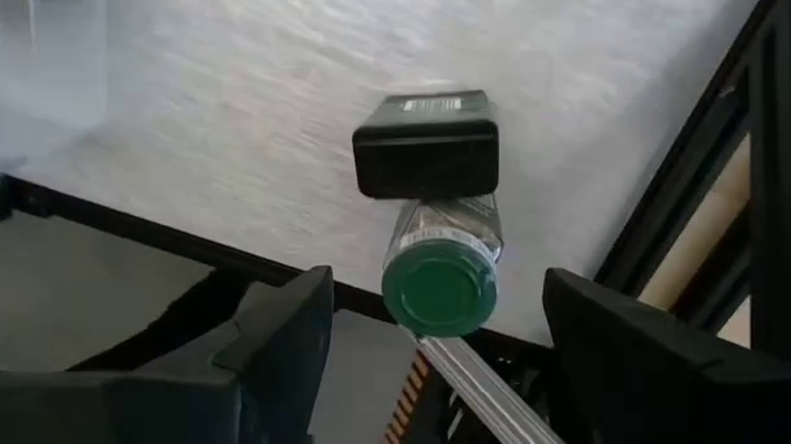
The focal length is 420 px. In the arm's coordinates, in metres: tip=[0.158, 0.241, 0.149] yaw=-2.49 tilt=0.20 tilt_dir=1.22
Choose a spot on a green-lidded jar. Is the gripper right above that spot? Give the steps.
Green-lidded jar: pixel (445, 248)
Where the gripper would land: (457, 182)
Error right in the image ≈ -0.003 m
Error up in the image ≈ -0.017 m
Image right, in the arm's axes = (cos(yaw), sin(yaw)) = (cos(-2.49), sin(-2.49)) = (-0.795, -0.606)
Image up, in the arm's axes = (-sin(yaw), cos(yaw)) = (0.606, -0.795)
Move = error right × image right + error up × image up = -0.003 × (-0.795, -0.606) + (-0.017) × (0.606, -0.795) = (-0.008, 0.015) m
New position = tip + move = (0.158, 0.241) + (-0.008, 0.015) = (0.150, 0.256) m
Distance to move = √((-0.008)² + 0.015²) = 0.017 m
Lined up (within 0.02 m)? 0.017 < 0.02, so yes
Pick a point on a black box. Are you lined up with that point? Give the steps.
Black box: pixel (425, 142)
Where the gripper would land: (457, 182)
Error right in the image ≈ -0.013 m
Error up in the image ≈ 0.015 m
Image right, in the arm's axes = (cos(yaw), sin(yaw)) = (cos(-2.49), sin(-2.49)) = (-0.795, -0.606)
Image up, in the arm's axes = (-sin(yaw), cos(yaw)) = (0.606, -0.795)
Move = error right × image right + error up × image up = -0.013 × (-0.795, -0.606) + 0.015 × (0.606, -0.795) = (0.019, -0.004) m
New position = tip + move = (0.158, 0.241) + (0.019, -0.004) = (0.177, 0.237) m
Distance to move = √(0.019² + (-0.004)²) = 0.019 m
Lined up (within 0.02 m)? 0.019 < 0.02, so yes
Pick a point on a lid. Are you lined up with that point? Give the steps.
Lid: pixel (439, 276)
Where the gripper would land: (457, 182)
Error right in the image ≈ -0.004 m
Error up in the image ≈ -0.026 m
Image right, in the arm's axes = (cos(yaw), sin(yaw)) = (cos(-2.49), sin(-2.49)) = (-0.795, -0.606)
Image up, in the arm's axes = (-sin(yaw), cos(yaw)) = (0.606, -0.795)
Move = error right × image right + error up × image up = -0.004 × (-0.795, -0.606) + (-0.026) × (0.606, -0.795) = (-0.013, 0.023) m
New position = tip + move = (0.158, 0.241) + (-0.013, 0.023) = (0.145, 0.264) m
Distance to move = √((-0.013)² + 0.023²) = 0.026 m
Lined up (within 0.02 m)? 0.026 ≥ 0.02, so no
